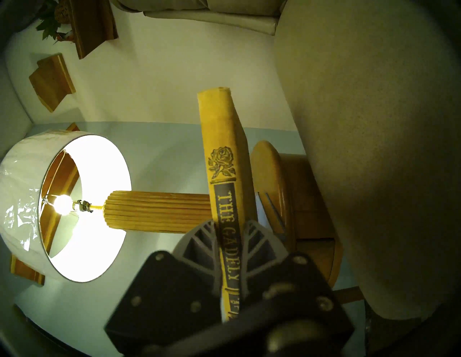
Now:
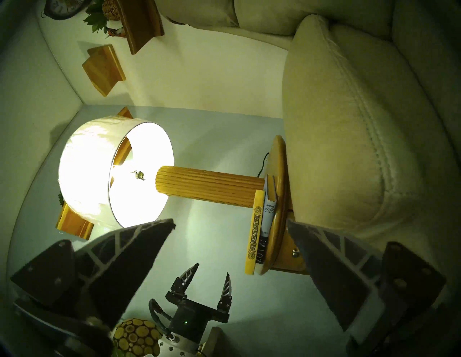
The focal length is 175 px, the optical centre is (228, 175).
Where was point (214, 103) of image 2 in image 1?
[176, 114]
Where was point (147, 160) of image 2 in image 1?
[97, 184]
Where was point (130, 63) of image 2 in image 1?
[79, 71]
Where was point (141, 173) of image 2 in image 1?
[87, 204]
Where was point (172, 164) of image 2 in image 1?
[128, 189]
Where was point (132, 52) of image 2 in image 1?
[80, 57]
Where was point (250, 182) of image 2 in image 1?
hidden
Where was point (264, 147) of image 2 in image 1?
hidden
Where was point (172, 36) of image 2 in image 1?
[127, 39]
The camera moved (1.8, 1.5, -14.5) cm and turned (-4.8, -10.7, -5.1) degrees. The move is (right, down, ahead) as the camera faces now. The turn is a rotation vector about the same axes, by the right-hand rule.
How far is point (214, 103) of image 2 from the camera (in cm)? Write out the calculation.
Match in image 1: (176, 114)
Lens distortion: small
With the camera's turn undone = (176, 114) rotated by (4.8, 10.7, 5.1) degrees = (215, 96)
Disparity in y = 96 - 103 = -7 px, too small to triangulate
Depth: about 136.5 cm
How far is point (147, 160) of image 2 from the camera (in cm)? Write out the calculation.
Match in image 1: (97, 184)
Lens distortion: too large to triangulate
Depth: about 94.2 cm
